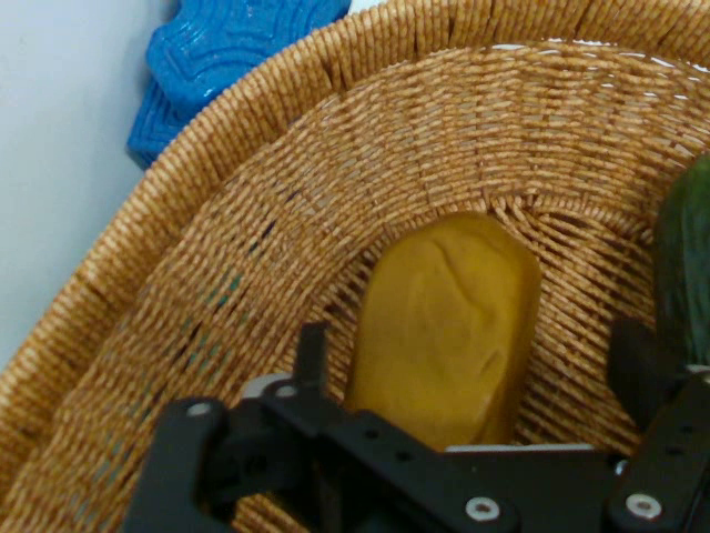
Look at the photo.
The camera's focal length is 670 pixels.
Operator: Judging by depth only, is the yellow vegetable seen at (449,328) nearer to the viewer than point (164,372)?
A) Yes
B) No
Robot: A
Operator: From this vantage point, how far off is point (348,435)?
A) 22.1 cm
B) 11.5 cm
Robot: B
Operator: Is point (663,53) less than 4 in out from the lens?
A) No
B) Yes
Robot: A
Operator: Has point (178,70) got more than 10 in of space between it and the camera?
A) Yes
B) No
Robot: A
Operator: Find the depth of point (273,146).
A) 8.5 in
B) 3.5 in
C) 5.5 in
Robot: A
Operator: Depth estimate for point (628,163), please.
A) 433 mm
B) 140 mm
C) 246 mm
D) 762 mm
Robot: C
